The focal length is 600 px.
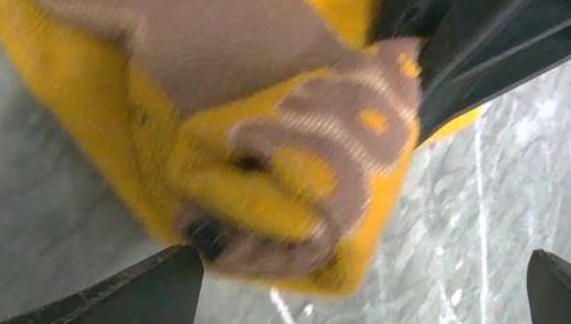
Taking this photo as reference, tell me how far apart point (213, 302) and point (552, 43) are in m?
0.136

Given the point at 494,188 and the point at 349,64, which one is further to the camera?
the point at 494,188

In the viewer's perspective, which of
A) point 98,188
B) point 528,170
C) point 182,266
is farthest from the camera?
point 528,170

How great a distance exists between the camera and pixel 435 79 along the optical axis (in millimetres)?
166

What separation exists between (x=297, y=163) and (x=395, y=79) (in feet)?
0.142

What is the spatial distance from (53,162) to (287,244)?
63mm

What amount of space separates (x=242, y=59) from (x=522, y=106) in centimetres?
20.4

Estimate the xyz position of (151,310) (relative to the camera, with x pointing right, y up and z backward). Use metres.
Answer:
(-0.027, -0.031, -0.126)

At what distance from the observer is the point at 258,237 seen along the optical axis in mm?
144

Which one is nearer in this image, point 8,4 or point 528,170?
point 8,4

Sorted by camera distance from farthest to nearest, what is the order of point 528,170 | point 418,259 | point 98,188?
1. point 528,170
2. point 418,259
3. point 98,188

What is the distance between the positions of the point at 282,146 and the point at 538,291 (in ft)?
0.226

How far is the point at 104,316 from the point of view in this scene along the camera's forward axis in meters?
0.107

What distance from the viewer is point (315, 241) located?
138 millimetres

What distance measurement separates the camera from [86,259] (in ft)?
0.542

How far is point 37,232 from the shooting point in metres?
0.158

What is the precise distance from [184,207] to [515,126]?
0.703 ft

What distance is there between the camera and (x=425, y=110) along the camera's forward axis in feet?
0.581

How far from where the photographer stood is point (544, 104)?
325 millimetres

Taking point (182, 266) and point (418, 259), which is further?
point (418, 259)

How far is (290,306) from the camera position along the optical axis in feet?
0.690

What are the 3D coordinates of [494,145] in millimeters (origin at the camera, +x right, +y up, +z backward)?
(107, 9, -293)

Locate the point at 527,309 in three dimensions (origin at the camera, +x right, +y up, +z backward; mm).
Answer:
(140, -86, -324)
